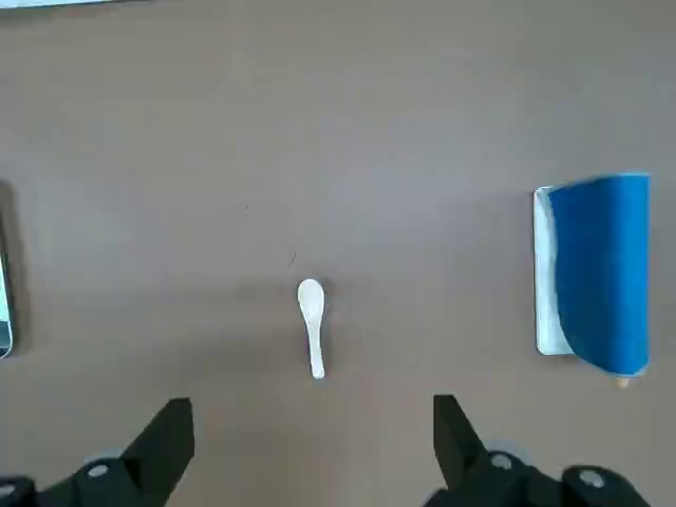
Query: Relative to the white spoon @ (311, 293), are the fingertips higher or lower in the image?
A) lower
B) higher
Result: A
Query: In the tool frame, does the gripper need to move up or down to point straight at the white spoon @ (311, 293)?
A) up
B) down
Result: B
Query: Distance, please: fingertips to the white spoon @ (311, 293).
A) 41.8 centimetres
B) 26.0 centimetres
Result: A
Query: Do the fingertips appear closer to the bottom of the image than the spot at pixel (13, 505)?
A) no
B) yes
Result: A
